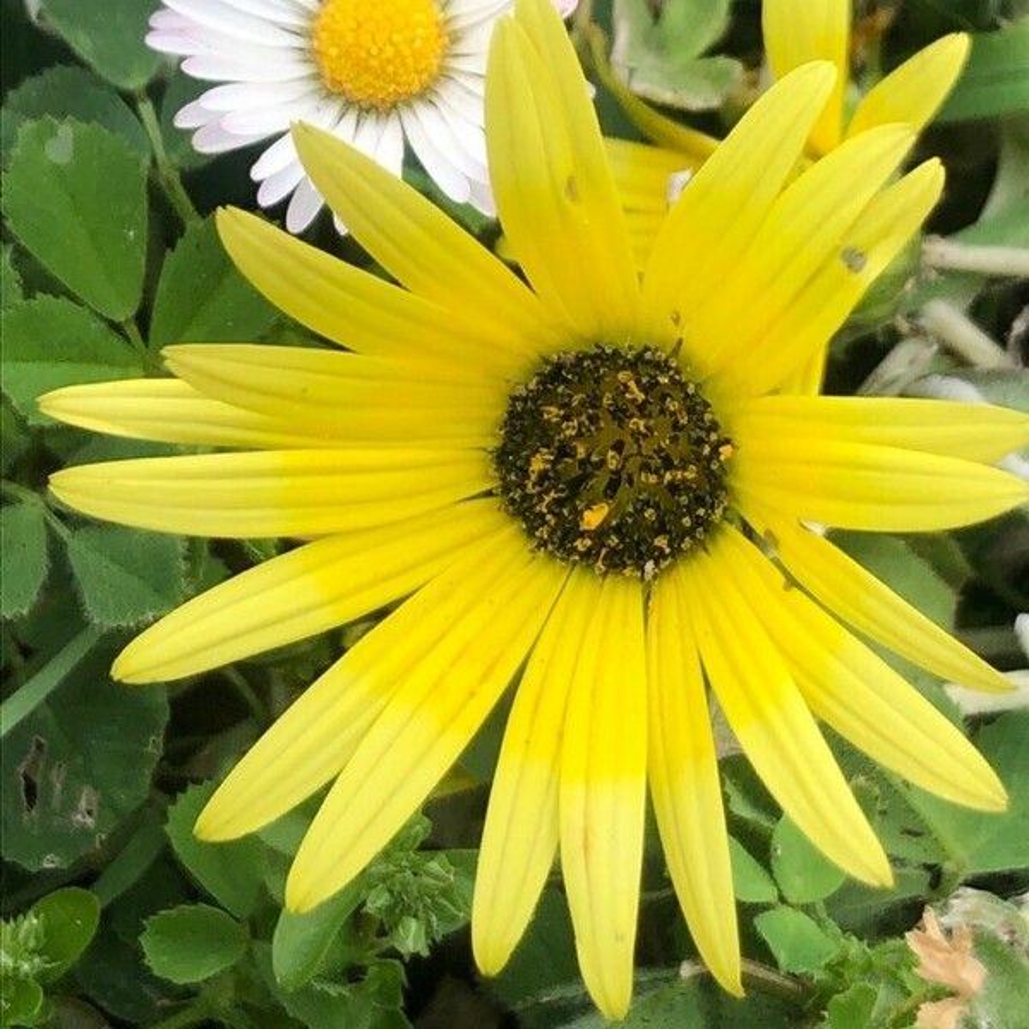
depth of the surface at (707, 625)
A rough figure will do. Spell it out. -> Fifteen centimetres
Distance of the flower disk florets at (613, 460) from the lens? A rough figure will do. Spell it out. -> Sixteen centimetres
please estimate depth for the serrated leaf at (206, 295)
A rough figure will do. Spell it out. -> Sixteen centimetres
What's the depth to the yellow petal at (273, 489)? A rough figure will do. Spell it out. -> Fourteen centimetres
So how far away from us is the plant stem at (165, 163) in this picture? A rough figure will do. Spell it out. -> Seventeen centimetres
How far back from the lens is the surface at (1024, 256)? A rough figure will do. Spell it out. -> Sixteen centimetres
